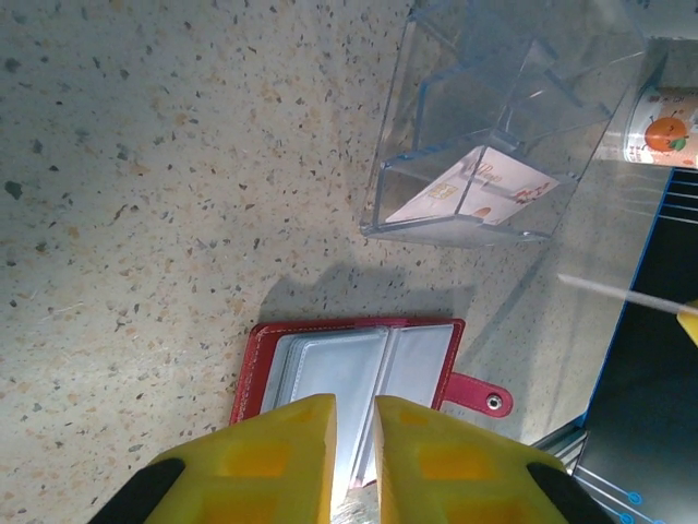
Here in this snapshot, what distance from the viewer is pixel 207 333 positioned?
153mm

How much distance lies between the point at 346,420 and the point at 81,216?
0.14 metres

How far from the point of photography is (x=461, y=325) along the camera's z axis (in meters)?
0.27

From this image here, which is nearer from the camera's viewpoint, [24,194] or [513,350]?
[24,194]

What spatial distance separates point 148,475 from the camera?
0.06 m

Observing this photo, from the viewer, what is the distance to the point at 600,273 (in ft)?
1.61

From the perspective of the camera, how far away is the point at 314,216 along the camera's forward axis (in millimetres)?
173

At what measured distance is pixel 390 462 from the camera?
0.206 feet

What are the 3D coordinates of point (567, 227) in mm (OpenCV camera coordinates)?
(194, -30, 375)

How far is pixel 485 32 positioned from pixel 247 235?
0.16 meters

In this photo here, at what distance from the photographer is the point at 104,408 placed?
0.14m

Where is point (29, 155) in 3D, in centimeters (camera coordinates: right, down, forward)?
(-7.9, -2.6, 10.5)

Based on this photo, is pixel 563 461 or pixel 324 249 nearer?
pixel 324 249

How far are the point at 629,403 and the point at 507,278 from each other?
0.51 metres

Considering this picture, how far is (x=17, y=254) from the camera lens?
10.8 centimetres

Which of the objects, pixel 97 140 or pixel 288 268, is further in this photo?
pixel 288 268

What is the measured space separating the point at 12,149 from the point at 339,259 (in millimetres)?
120

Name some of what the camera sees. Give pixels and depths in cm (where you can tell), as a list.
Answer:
- small can [660,126]: 38.9 cm
- pale pinkish-white card [474,191]
